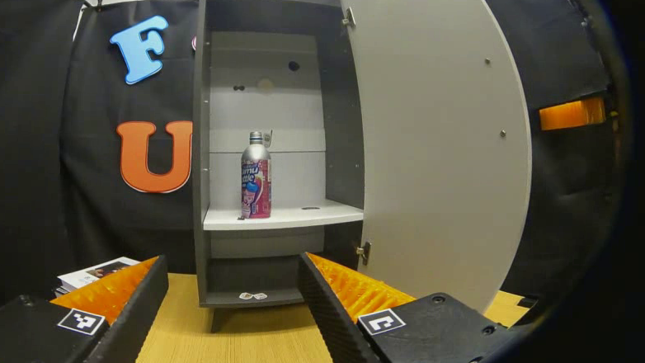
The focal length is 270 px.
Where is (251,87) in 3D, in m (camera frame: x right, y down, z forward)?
(-0.200, -0.311, 0.706)

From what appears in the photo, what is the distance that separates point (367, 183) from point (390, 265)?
0.20 meters

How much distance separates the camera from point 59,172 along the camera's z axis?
58.8 cm

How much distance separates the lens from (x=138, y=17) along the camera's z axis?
703mm

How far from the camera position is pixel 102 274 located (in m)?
0.47

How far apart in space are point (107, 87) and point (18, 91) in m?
0.38

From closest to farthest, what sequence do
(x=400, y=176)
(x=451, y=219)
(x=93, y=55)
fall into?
(x=451, y=219), (x=400, y=176), (x=93, y=55)

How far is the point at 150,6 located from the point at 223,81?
0.69 meters

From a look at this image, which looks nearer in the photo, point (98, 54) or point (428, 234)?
point (428, 234)

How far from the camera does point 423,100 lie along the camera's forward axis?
1.271ft

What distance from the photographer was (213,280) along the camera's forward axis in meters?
0.56

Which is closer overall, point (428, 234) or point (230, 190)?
point (428, 234)

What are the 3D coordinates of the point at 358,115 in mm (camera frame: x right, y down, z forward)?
(87, -165, 582)

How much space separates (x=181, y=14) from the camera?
0.79 m

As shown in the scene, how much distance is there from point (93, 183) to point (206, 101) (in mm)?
608

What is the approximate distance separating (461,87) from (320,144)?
1.708 feet

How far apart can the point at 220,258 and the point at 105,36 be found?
43.37 inches

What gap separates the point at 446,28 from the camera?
0.30 metres

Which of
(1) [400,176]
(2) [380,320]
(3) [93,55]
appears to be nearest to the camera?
(2) [380,320]

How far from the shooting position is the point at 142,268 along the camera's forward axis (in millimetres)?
112

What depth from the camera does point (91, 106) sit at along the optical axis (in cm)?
65.2

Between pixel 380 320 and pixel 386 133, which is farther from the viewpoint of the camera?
pixel 386 133

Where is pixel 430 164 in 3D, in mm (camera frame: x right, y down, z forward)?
(174, -23, 394)
